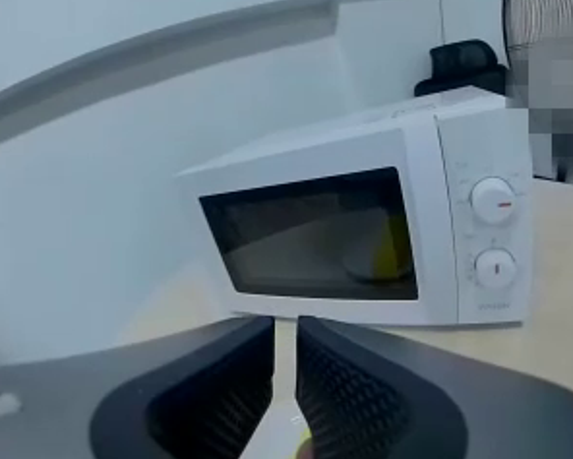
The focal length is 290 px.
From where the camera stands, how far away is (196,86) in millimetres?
1101

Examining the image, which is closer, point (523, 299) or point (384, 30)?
point (523, 299)

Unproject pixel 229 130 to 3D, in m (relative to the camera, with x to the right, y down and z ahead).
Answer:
(-0.247, -0.419, 1.189)

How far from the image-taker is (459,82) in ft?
3.619

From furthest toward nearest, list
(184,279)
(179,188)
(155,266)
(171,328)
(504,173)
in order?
(155,266) > (184,279) > (171,328) > (179,188) > (504,173)

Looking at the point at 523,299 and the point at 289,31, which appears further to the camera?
the point at 289,31

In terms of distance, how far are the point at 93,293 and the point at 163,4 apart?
51.12 inches

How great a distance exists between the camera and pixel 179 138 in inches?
45.30

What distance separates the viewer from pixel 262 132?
1224 millimetres

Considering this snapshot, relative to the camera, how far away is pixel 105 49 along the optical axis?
2.849ft

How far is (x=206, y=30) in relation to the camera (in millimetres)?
1032

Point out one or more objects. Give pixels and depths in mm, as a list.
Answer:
- white microwave (366, 225): 311 mm

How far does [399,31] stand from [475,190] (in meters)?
1.296

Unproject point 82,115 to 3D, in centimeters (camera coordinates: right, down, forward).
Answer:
(-86.8, -45.3, 102.3)

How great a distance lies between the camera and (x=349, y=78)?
47.49 inches

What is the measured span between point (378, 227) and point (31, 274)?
1585 mm

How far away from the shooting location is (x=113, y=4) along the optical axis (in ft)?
2.602

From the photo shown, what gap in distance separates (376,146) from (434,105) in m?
0.111
